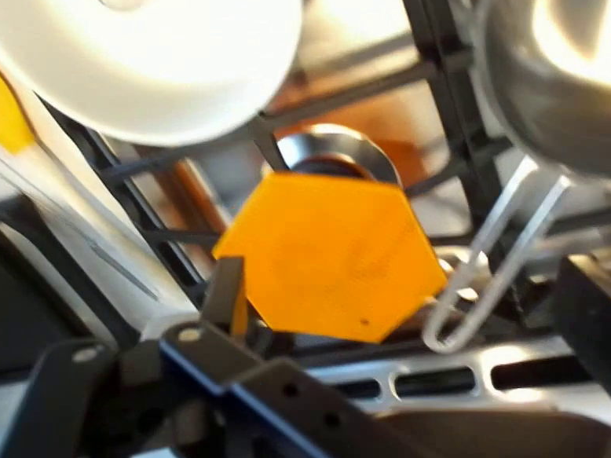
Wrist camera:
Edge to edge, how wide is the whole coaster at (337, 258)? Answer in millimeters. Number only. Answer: 181
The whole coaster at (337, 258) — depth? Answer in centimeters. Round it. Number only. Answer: 47
